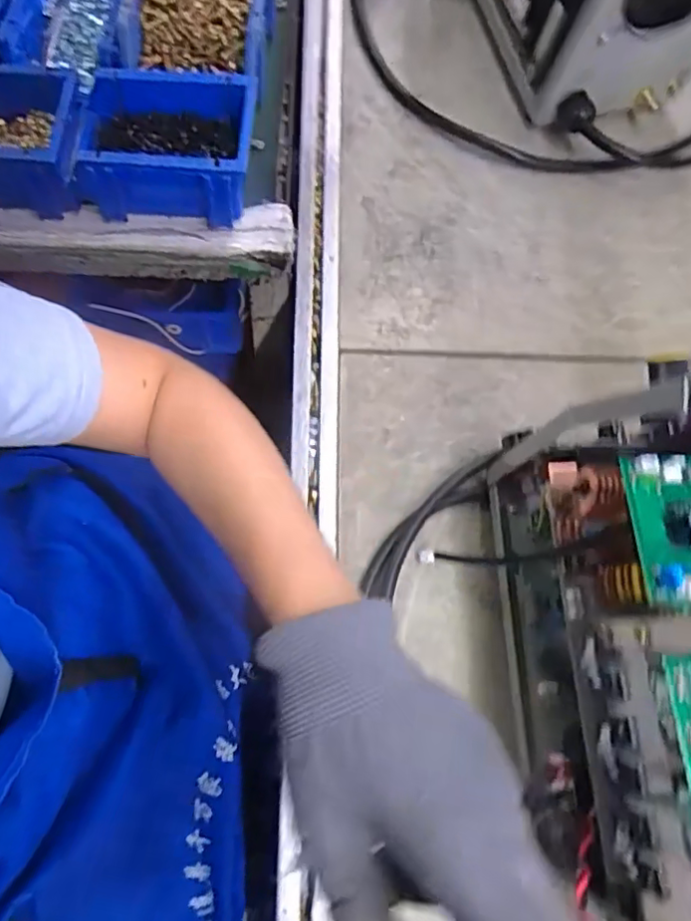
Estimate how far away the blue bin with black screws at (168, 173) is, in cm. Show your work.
Endpoints: (75, 148), (250, 147)
Real size ≈ 15.3 cm
Size in the image = √((250 - 75)² + (148 - 147)²) = 175 px
Focal length ≈ 570 px
Depth = focal length · real size / size in the image = 570 · 15.3 / 175 = 49.8 cm
